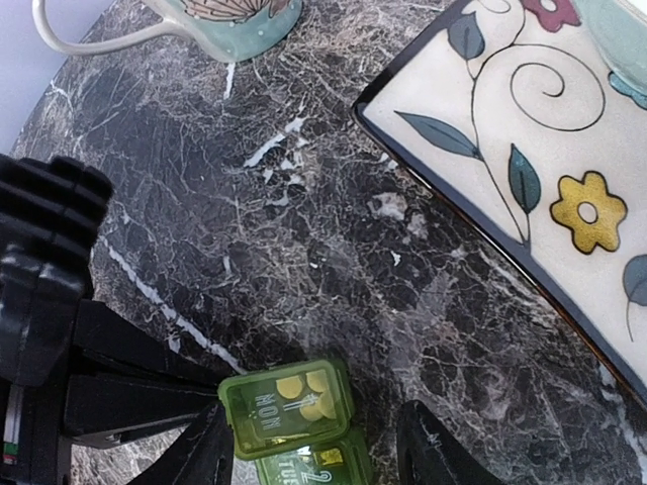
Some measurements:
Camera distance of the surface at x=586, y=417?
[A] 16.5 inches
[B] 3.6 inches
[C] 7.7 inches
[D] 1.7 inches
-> B
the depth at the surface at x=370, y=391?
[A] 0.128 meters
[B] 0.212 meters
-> A
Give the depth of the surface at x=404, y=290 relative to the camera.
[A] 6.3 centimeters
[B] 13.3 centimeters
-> B
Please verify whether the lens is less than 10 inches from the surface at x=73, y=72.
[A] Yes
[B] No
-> B
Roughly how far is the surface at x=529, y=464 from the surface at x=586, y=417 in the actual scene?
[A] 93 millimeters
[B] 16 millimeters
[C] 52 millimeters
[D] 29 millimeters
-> D
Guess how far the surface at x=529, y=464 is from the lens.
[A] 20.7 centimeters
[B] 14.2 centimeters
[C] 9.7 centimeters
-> C
